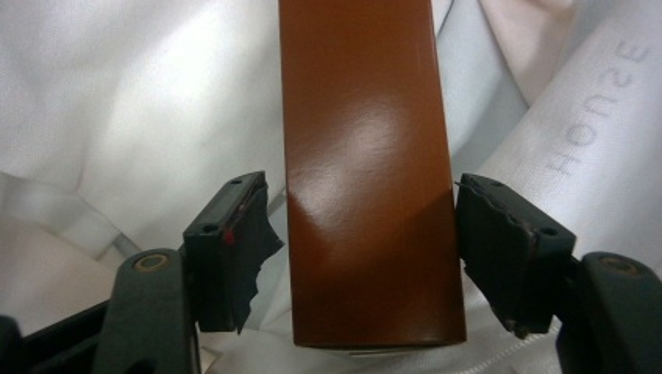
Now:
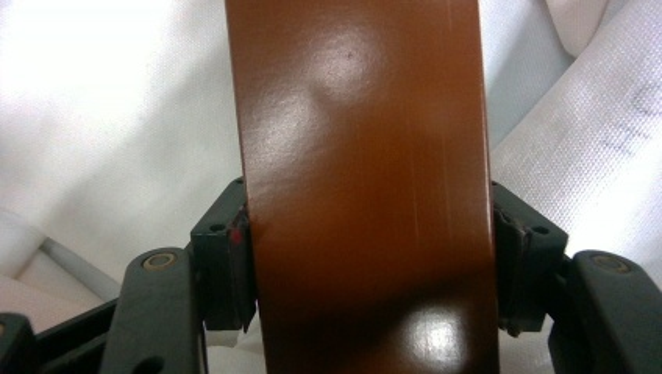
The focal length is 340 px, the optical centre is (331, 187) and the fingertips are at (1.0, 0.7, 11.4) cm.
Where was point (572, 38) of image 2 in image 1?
[530, 94]
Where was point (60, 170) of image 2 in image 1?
[140, 181]
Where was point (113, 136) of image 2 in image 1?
[181, 157]
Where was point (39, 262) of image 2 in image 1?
[112, 252]
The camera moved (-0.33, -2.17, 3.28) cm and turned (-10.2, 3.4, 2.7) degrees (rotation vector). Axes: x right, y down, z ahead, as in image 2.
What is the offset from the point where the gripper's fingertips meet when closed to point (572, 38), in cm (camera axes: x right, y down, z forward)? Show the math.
Same point in image 1: (530, 94)
Lens distortion: small
Corrected for the turn = (530, 94) rotated by (10.2, -3.4, -2.7) degrees = (510, 20)
Shift in x = 510 - 572 = -62 px
Pixels from centre = 510 - 331 = 179 px
Depth = (focal length * move right - pixels from centre * move ahead) / shift = (340 * (-0.33) - 179 * 3.28) / (-62) = (-112.2 - 587.12) / (-62) = -699.32 / (-62) = 11.3 cm
Right of the camera = (x - centre x) * depth / focal length = (572 - 331) * 11.3 / 340 = 8.0 cm
Down from the camera = (y - centre y) * depth / focal length = (38 - 187) * 11.3 / 340 = -5.0 cm
From the fingertips = (right, down, depth) - fingertips = (8.0, -5.0, 11.3) - (1.0, 0.7, 11.4) = (7.0, -5.7, -0.1) cm
Between the fingers? no
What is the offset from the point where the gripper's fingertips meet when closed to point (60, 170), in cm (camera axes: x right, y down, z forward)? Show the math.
Same point in image 1: (140, 181)
Lens distortion: small
Corrected for the turn = (140, 181) rotated by (10.2, -3.4, -2.7) degrees = (107, 128)
Shift in x = 107 - 60 = 47 px
Pixels from centre = 107 - 331 = -224 px
Depth = (focal length * move right - pixels from centre * move ahead) / shift = (340 * (-0.33) - (-224) * 3.28) / 47 = (-112.2 - (-734.72)) / 47 = 622.52 / 47 = 13.2 cm
Right of the camera = (x - centre x) * depth / focal length = (60 - 331) * 13.2 / 340 = -10.5 cm
Down from the camera = (y - centre y) * depth / focal length = (170 - 187) * 13.2 / 340 = -0.7 cm
From the fingertips = (right, down, depth) - fingertips = (-10.5, -0.7, 13.2) - (1.0, 0.7, 11.4) = (-11.5, -1.4, 1.8) cm
Between the fingers? no
